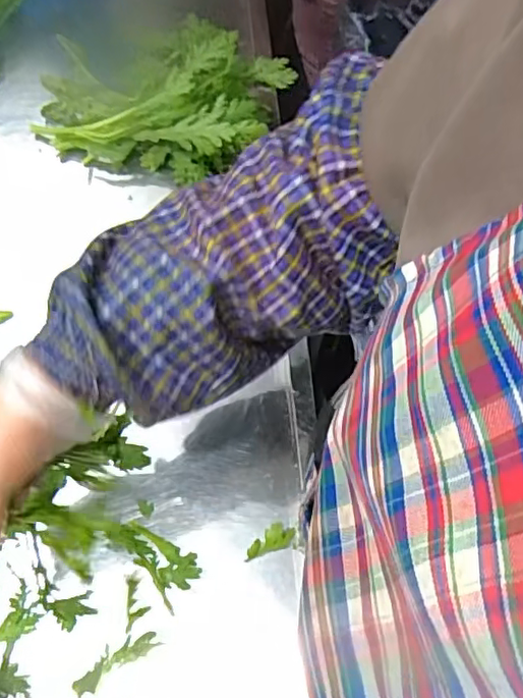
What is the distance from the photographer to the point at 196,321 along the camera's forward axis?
12.75 inches

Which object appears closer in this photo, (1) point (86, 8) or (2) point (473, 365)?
(2) point (473, 365)

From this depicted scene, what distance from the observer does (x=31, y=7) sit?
0.646m

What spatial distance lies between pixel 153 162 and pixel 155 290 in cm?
30.9

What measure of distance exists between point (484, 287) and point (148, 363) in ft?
0.654

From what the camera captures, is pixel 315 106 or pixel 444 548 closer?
pixel 444 548

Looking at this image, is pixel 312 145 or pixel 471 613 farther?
pixel 312 145

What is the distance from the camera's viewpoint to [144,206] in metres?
0.624

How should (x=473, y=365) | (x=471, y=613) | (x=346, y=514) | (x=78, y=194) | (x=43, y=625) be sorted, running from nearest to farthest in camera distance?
(x=471, y=613) → (x=473, y=365) → (x=346, y=514) → (x=43, y=625) → (x=78, y=194)

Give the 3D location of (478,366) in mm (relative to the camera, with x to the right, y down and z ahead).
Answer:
(65, 6, 180)

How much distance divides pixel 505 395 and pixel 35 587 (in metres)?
0.386

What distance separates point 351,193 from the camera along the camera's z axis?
304mm

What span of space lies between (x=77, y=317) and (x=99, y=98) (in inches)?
14.85

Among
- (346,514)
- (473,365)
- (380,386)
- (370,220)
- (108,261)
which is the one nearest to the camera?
(473,365)

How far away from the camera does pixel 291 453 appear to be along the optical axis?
0.480 m

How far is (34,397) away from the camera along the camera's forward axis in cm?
30.9

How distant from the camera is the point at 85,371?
317 millimetres

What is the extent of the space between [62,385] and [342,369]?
25.6 cm

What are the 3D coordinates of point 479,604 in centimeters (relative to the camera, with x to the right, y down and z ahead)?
(5.9, 6.9, 15.6)

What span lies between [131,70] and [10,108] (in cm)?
16.6

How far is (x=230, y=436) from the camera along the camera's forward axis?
48.1 cm

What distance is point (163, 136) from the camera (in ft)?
1.857

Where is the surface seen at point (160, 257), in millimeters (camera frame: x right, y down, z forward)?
(-53, -47, 324)
